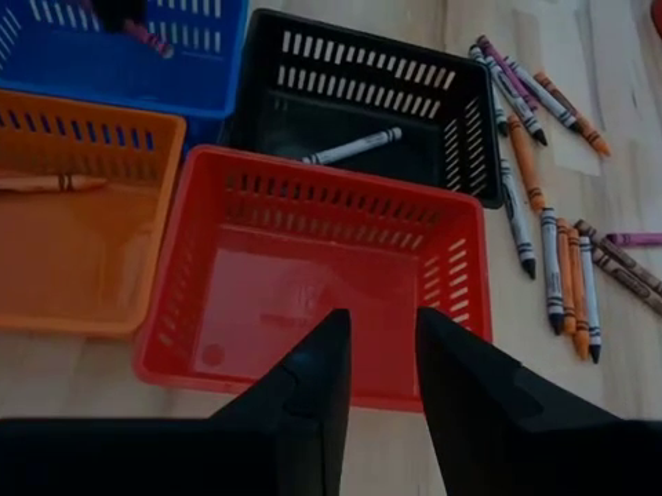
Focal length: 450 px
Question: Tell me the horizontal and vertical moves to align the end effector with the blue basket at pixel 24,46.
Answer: left 8.2 inches / up 3.1 inches

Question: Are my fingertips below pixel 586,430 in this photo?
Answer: no

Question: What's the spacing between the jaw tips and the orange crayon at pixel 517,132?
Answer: 11.2 inches

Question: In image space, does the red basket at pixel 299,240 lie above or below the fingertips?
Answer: above

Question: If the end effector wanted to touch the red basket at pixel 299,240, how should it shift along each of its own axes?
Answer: left 1.4 inches / down 1.3 inches / forward 6.1 inches

